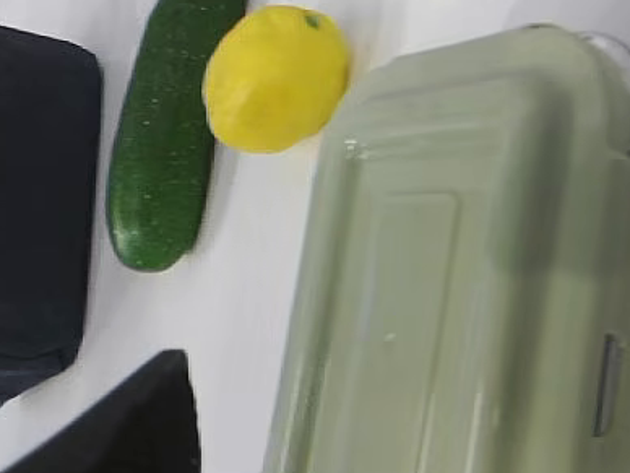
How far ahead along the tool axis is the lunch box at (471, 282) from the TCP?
0.038 meters

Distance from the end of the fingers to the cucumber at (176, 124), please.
0.285 meters

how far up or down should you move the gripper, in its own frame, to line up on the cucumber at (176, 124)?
down 0.034 meters

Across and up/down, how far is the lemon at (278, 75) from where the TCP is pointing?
left 0.047 meters, up 0.006 meters

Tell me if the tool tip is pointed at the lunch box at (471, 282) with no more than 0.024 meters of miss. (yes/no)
yes

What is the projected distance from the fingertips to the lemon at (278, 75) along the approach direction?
0.188 meters

